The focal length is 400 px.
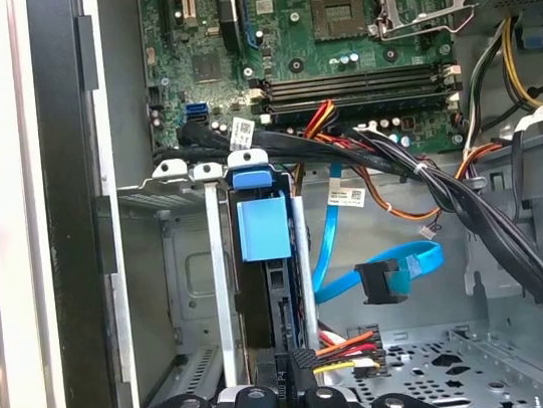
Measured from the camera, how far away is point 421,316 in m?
0.327

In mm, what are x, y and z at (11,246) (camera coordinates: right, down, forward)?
(-220, 36, 327)

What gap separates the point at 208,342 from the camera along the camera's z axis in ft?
1.052

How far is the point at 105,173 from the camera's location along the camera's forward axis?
0.531 ft

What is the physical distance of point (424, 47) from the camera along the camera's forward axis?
320mm

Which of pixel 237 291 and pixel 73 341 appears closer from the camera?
pixel 73 341

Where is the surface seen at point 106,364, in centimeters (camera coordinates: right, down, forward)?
(-6.5, 6.3, 15.2)

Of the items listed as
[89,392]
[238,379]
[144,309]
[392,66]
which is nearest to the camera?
[89,392]

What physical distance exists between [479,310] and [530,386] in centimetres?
11.5

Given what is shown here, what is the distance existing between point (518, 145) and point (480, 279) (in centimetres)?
9.2

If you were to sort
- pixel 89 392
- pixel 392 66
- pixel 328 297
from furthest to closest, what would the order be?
1. pixel 392 66
2. pixel 328 297
3. pixel 89 392

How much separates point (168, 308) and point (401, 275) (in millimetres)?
194

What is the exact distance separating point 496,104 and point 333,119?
0.533ft

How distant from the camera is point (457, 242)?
0.329m

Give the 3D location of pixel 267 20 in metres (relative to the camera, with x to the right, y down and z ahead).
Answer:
(-0.003, -0.147, 0.322)

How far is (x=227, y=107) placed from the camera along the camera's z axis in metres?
0.316

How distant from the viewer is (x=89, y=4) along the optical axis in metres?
0.166

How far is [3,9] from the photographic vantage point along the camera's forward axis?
0.338 meters

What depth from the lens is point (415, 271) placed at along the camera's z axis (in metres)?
0.189

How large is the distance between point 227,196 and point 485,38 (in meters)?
0.279

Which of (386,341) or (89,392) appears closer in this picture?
(89,392)

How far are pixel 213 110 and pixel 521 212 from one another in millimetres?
227

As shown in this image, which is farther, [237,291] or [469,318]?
[469,318]
